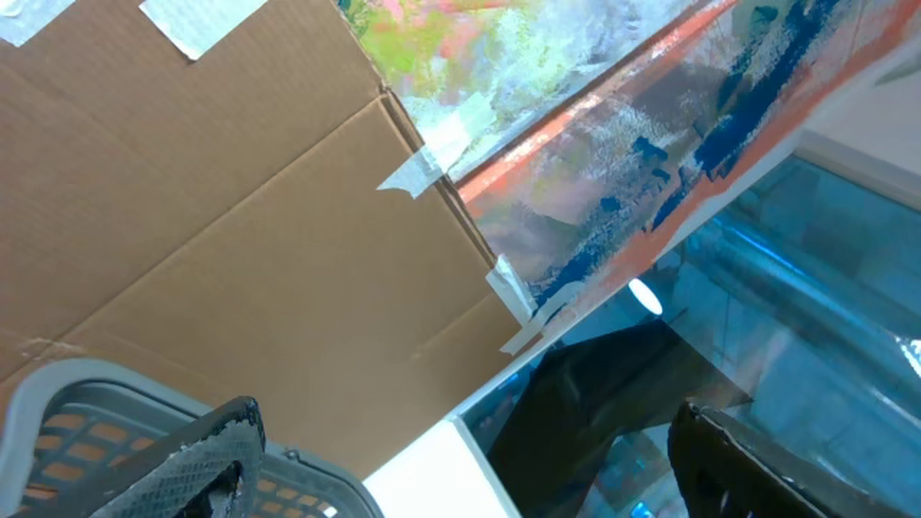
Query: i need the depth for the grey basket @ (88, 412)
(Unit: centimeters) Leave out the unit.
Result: 35.8
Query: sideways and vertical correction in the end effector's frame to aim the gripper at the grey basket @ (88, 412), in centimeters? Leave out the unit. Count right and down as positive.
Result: [-29.1, 19.2]
